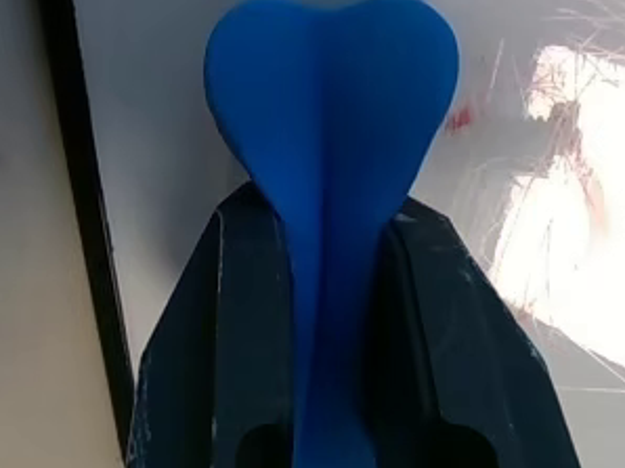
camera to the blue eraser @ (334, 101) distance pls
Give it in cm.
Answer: Approximately 10.2 centimetres.
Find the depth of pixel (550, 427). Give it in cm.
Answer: 8.3 centimetres from the camera.
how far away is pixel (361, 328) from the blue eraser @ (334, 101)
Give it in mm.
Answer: Around 29 millimetres.
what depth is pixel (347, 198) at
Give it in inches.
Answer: Its depth is about 4.1 inches.
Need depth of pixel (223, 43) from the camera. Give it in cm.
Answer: It's 10.1 centimetres away.
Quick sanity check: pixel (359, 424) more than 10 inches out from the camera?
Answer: no
